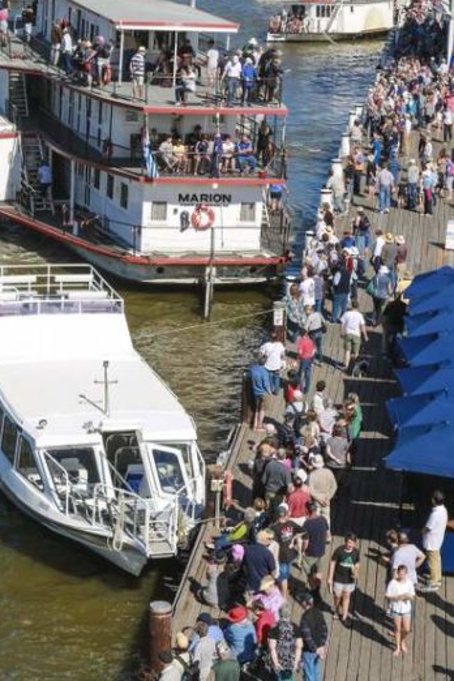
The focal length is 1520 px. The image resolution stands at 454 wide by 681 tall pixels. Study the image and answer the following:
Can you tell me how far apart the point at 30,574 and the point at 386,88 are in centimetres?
3388

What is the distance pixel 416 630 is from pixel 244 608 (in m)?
2.63

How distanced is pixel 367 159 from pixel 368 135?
613 cm

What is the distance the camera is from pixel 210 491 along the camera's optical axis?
73.7 ft

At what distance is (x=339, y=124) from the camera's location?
61.4m

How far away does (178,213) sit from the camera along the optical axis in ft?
116

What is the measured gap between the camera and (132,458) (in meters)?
23.4

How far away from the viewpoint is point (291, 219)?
140 feet

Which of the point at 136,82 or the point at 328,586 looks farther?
the point at 136,82

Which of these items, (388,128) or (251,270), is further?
(388,128)

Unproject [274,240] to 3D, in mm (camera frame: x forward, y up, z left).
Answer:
(36875, 2416, -1154)

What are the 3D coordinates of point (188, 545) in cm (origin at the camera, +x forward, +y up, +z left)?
(2263, -302, 57)

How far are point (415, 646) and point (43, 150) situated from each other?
77.2ft

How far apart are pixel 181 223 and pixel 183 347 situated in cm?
325

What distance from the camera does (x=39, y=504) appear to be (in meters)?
23.4

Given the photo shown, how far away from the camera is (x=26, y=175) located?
39936 millimetres

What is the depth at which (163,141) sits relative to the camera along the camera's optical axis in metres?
35.7

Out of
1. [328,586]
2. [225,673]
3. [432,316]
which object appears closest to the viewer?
[225,673]

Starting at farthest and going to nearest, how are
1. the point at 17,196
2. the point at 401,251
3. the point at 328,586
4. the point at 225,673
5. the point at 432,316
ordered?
the point at 17,196 → the point at 401,251 → the point at 432,316 → the point at 328,586 → the point at 225,673

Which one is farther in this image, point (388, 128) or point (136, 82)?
point (388, 128)

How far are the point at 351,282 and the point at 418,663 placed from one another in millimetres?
13656

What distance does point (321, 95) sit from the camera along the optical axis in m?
68.2

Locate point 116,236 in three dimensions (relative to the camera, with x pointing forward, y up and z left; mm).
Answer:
(36432, 2486, 2644)
